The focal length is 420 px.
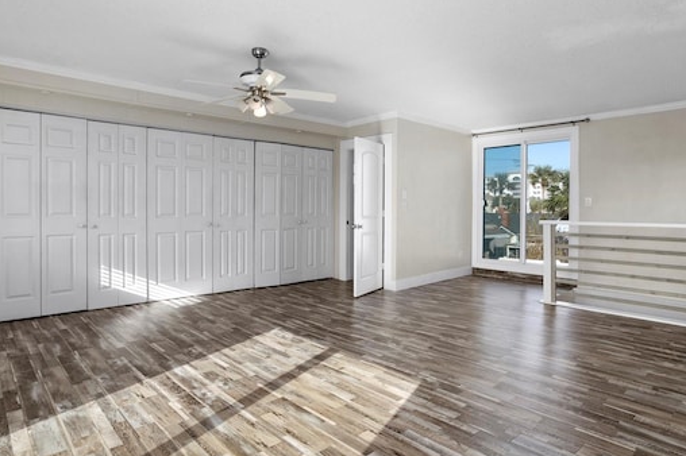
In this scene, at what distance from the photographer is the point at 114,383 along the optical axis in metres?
2.80

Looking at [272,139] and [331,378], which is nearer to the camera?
[331,378]

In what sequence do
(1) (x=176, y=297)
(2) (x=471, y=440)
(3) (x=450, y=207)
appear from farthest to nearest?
(3) (x=450, y=207) → (1) (x=176, y=297) → (2) (x=471, y=440)

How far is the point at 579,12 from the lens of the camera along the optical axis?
289 centimetres

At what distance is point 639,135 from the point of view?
18.5 ft

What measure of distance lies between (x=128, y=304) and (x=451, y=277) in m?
4.79

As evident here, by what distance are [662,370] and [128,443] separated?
355 centimetres

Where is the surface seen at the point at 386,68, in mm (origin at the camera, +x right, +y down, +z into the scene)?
(428, -1568, 4066)

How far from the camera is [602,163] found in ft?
19.5

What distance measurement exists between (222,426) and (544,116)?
19.5 feet

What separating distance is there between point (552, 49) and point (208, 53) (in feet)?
9.79

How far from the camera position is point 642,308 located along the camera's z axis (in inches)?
212

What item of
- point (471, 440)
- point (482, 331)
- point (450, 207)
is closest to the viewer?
point (471, 440)

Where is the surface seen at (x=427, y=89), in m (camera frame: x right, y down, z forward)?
(0.98, -1.61, 4.83)

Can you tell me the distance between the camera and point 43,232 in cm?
438

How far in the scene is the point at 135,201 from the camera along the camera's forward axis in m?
4.94

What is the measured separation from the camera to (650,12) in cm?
288

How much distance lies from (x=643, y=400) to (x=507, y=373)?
0.79 meters

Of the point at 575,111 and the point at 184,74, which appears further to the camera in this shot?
the point at 575,111

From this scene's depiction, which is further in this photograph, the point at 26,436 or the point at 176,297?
the point at 176,297

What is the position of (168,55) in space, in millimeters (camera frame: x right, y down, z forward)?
(-1589, -1566, 3766)

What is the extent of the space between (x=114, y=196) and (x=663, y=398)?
17.3 ft

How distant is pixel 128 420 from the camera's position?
233 cm
